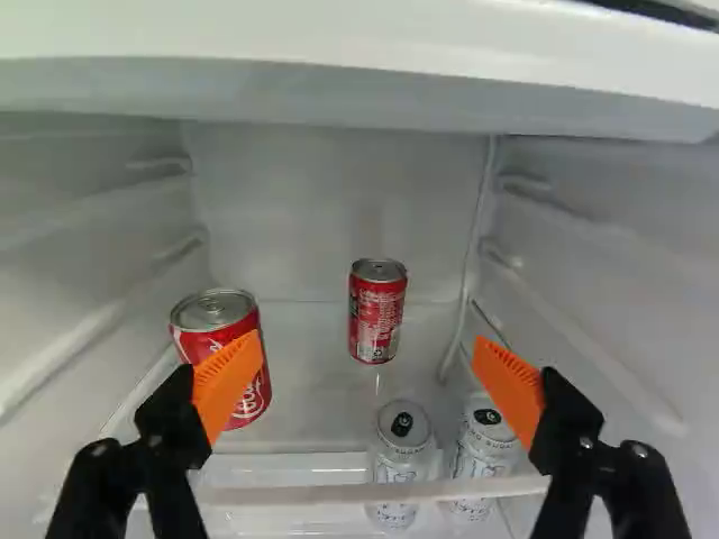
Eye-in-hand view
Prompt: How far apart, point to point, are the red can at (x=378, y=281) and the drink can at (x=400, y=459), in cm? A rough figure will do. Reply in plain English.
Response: The distance from the red can at (x=378, y=281) to the drink can at (x=400, y=459) is 15 centimeters.

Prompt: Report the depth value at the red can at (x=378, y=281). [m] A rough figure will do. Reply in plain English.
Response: From where the picture was taken, the red can at (x=378, y=281) is about 0.24 meters away.

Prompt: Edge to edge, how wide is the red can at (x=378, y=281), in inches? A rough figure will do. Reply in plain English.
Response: The width across the red can at (x=378, y=281) works out to 2 inches.

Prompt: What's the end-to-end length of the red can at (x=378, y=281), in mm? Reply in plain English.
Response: End to end, the red can at (x=378, y=281) spans about 109 millimeters.

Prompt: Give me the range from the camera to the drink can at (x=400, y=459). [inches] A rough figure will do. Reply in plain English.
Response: In camera coordinates, the drink can at (x=400, y=459) has a depth of 9 inches.

